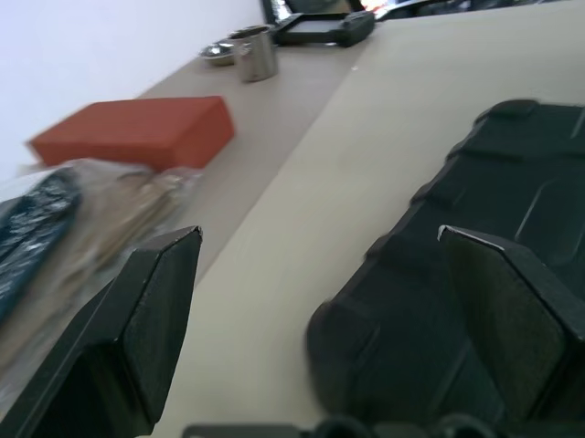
Is it the case that the spot at (x=548, y=334) is closer to the camera than the spot at (x=519, y=225)? Yes
Is it the case that the spot at (x=537, y=215) is closer to the camera than the spot at (x=530, y=330)? No
Depth of the spot at (x=493, y=259) from the viewer (inches)? Roughly is fine. About 3 in
What is the distance between the spot at (x=548, y=334) and the spot at (x=537, y=215), measured point to point (inches)? Roughly is fine. About 7 in
